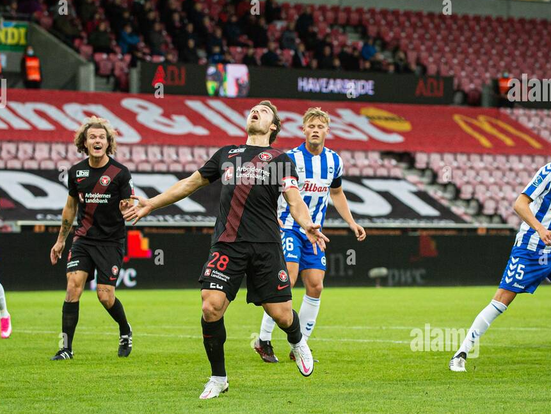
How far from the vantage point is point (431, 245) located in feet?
84.6

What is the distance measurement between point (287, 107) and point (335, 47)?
527 centimetres

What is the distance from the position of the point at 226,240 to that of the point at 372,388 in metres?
1.75

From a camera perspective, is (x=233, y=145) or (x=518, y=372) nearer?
(x=233, y=145)

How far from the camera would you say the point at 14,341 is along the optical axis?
41.8 ft

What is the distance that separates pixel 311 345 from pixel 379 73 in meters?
23.0

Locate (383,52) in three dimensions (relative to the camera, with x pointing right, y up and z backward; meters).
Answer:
(3.76, 5.41, -38.41)

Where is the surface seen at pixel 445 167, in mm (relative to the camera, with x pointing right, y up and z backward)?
(4968, 1153, -32216)

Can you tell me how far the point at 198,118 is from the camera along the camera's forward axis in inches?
1244

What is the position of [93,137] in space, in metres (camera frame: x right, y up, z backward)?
(-1.76, 0.67, -10.61)

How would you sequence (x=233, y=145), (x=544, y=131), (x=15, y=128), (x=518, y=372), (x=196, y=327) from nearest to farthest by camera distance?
(x=233, y=145) < (x=518, y=372) < (x=196, y=327) < (x=15, y=128) < (x=544, y=131)

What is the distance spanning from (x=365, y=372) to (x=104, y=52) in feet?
78.8

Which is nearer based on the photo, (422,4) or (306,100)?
(306,100)

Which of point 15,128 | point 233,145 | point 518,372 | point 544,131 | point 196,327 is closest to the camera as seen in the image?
point 233,145

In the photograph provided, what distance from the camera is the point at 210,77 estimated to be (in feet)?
105

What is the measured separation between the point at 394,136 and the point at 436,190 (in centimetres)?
261

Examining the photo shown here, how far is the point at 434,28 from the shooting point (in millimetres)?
40159

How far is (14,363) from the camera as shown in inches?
414

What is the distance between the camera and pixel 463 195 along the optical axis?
31.7m

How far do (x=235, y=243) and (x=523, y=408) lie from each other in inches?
93.5

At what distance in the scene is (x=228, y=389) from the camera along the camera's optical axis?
860cm

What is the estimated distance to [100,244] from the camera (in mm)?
10909

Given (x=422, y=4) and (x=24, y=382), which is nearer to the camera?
(x=24, y=382)
